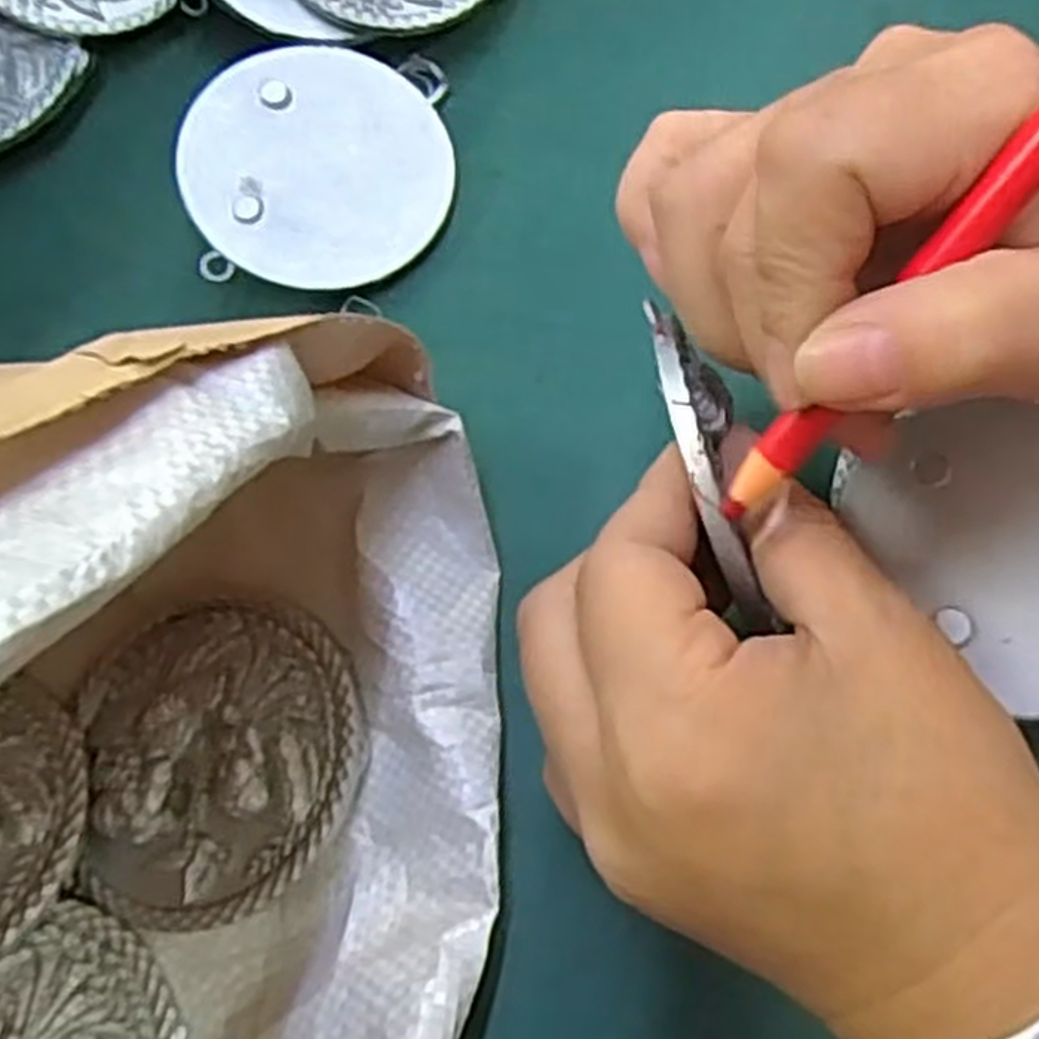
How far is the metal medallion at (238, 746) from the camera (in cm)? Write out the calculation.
Endpoints: (219, 602), (219, 925)
True span: about 7.4 cm
Span in pixels = 925 - 602 = 323 px
Focal length: about 1090 px
Distance = focal length * true span / span in pixels = 1090 * 7.4 / 323 = 25.0 cm
